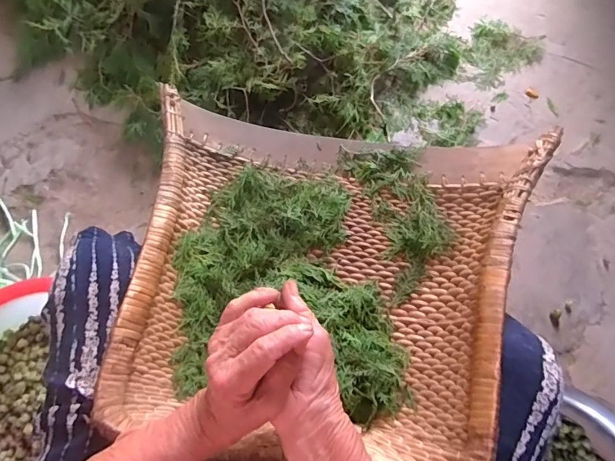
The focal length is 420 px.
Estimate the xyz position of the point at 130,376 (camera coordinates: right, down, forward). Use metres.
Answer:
(-0.183, 0.149, 0.451)

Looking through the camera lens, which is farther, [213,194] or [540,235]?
[540,235]

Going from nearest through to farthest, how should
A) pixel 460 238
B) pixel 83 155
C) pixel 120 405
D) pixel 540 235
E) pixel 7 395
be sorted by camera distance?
pixel 120 405, pixel 460 238, pixel 7 395, pixel 540 235, pixel 83 155

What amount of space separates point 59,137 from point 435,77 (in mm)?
928

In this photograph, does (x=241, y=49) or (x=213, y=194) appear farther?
(x=241, y=49)

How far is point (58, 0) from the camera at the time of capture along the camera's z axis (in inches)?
38.80

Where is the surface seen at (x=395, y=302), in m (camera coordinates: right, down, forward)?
(0.114, 0.091, 0.545)

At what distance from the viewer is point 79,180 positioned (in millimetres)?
984

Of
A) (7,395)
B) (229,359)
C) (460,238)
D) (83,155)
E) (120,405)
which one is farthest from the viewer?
(83,155)

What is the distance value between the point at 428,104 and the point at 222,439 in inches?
34.90

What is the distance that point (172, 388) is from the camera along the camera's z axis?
500 mm

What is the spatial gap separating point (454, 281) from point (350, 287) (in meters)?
0.131

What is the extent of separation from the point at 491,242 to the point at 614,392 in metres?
0.606

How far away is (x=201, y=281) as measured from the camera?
548 millimetres

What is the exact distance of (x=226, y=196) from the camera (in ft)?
1.933

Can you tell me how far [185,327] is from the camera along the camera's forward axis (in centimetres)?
52.5

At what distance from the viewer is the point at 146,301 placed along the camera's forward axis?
0.468 m

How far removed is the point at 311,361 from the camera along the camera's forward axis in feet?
1.197

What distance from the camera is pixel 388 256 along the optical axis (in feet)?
1.844

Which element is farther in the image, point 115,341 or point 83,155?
point 83,155

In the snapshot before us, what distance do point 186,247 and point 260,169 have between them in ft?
0.506

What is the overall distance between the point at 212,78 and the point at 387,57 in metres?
0.412

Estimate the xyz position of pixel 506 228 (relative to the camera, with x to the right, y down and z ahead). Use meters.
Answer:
(0.227, -0.004, 0.475)
